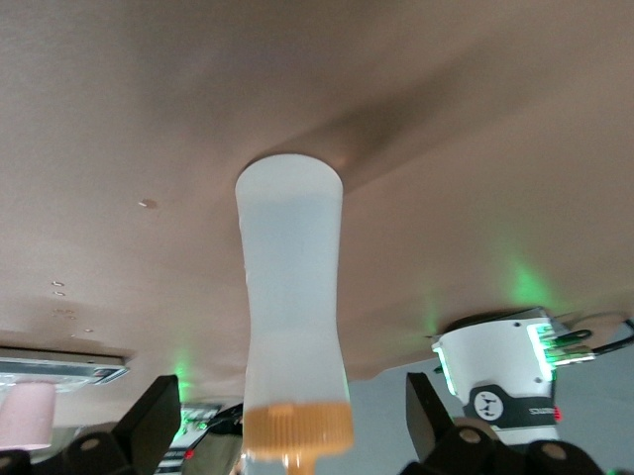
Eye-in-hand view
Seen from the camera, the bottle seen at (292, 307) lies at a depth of 195 mm.
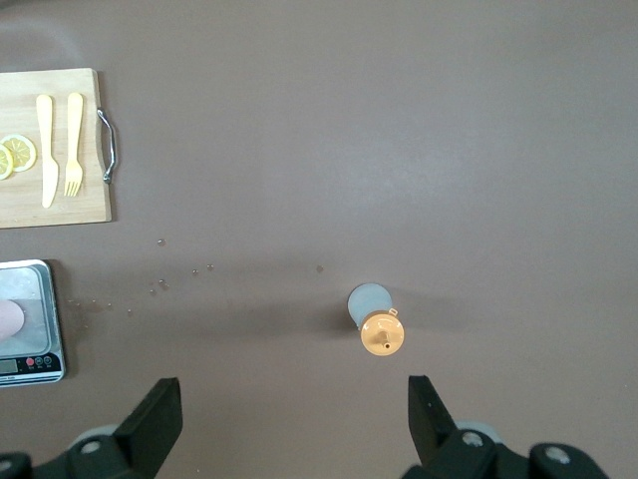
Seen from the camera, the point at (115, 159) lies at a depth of 615 mm.
